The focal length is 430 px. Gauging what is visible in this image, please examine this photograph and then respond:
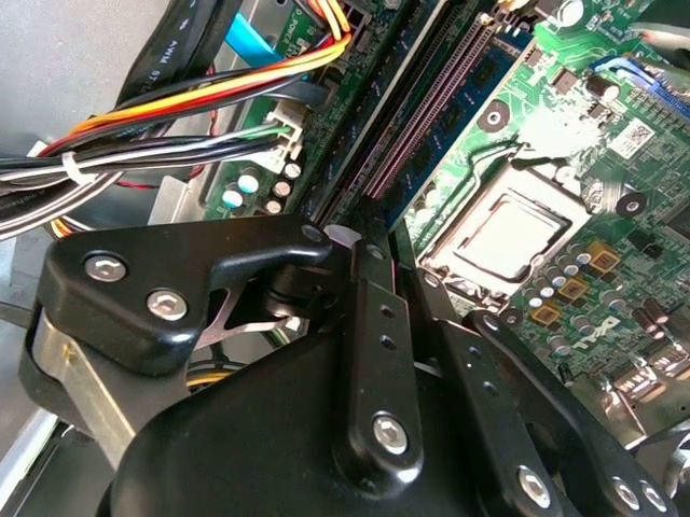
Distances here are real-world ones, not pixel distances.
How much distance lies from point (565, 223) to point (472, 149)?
0.173ft

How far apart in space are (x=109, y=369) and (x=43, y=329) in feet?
0.05

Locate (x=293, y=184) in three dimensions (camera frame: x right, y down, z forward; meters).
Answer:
(-0.019, -0.027, 0.166)

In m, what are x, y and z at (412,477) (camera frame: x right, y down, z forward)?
(0.010, 0.034, 0.064)

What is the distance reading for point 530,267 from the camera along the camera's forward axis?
0.623 feet

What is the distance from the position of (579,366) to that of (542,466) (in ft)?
0.63

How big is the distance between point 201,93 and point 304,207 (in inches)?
2.66

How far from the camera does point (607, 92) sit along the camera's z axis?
14.0cm

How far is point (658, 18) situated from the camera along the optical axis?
0.11 m

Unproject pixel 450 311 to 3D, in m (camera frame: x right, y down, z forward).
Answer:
(0.030, 0.016, 0.120)

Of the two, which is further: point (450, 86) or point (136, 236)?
point (450, 86)

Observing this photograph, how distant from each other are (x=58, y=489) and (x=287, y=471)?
0.20 m

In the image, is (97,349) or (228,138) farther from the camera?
(228,138)

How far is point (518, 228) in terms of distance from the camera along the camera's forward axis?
0.18 metres

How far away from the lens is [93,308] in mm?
68

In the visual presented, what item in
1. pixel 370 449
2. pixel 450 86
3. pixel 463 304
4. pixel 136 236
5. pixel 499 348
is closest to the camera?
pixel 370 449

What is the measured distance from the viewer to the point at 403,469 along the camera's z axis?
0.06 metres

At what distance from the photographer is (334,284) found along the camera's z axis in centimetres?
11.5

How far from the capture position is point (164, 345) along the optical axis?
0.227 ft

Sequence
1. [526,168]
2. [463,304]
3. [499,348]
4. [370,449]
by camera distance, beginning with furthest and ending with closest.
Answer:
[463,304] > [526,168] > [499,348] > [370,449]

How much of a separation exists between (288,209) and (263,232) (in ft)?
0.21

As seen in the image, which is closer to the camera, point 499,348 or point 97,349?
point 97,349

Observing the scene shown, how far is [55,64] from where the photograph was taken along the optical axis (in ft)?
0.54
